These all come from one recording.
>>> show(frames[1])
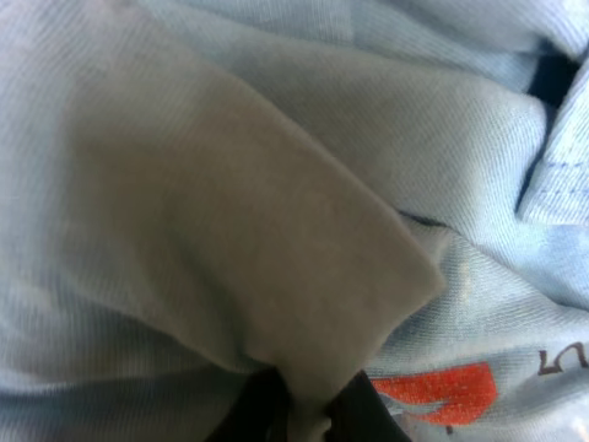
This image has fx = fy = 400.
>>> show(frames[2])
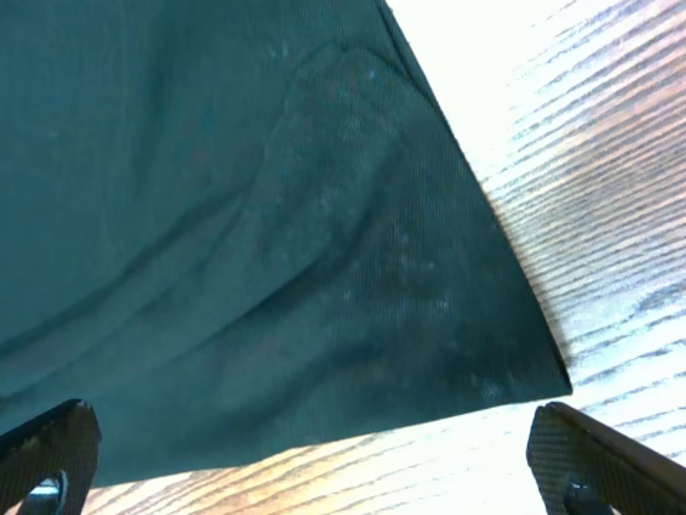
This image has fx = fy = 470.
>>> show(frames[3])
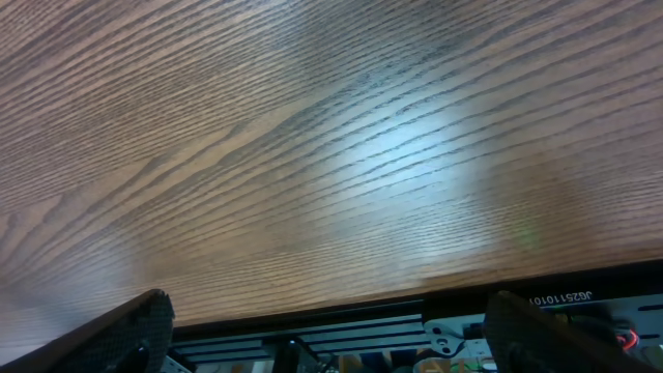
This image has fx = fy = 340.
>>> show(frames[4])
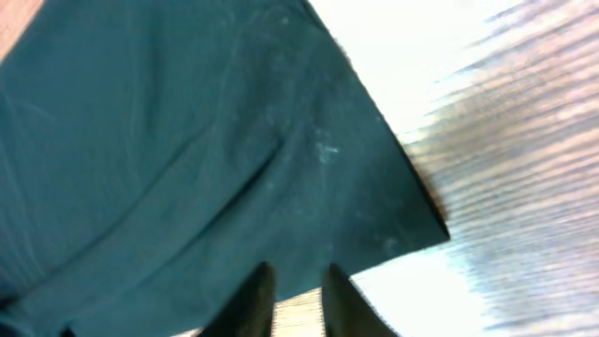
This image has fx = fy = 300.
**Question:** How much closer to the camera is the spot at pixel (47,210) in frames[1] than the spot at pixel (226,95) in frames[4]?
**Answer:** 0.110 m

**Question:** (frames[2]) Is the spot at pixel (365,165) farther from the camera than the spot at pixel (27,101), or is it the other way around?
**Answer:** The spot at pixel (27,101)

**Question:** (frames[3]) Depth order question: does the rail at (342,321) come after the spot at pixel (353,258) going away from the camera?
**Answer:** Yep

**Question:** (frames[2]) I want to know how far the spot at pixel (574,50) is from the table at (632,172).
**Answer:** 0.045 m

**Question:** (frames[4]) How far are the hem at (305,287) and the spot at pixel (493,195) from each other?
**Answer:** 0.127 m

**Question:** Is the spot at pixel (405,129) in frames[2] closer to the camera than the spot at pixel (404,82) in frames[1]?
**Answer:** Nope

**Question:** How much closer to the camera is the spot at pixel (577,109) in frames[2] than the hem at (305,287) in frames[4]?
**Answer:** 0.045 m

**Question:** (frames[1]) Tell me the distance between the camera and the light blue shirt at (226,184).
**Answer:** 0.083 m

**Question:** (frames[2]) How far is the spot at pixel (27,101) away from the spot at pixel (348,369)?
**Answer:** 0.217 m

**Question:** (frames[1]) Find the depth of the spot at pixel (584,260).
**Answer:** 0.102 m

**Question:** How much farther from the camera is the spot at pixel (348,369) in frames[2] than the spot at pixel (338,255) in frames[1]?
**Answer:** 0.135 m

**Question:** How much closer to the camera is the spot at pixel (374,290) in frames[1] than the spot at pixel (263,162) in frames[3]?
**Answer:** 0.142 m

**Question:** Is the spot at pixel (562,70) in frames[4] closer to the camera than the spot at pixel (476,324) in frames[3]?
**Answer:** Yep

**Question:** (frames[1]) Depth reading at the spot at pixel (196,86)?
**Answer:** 0.083 m

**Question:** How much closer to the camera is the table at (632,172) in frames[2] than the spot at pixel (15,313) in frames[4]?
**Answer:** 0.205 m

